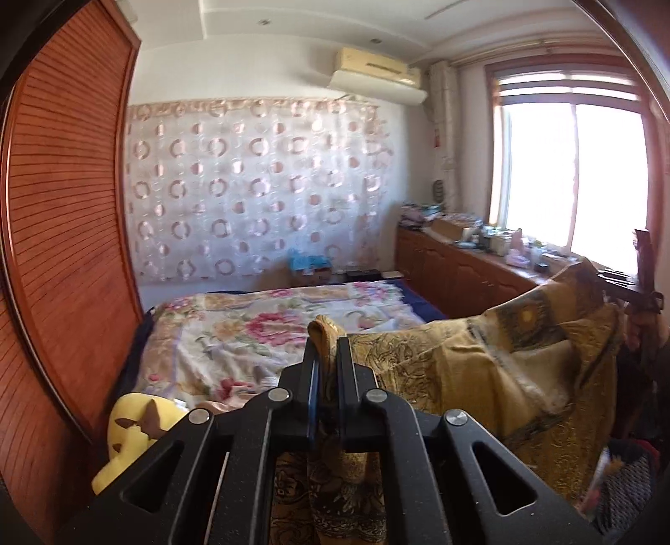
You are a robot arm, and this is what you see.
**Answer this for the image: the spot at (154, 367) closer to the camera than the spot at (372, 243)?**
Yes.

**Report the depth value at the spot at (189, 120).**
It's 1.40 metres away.

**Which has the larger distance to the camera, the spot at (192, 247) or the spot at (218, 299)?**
The spot at (192, 247), I'd say.

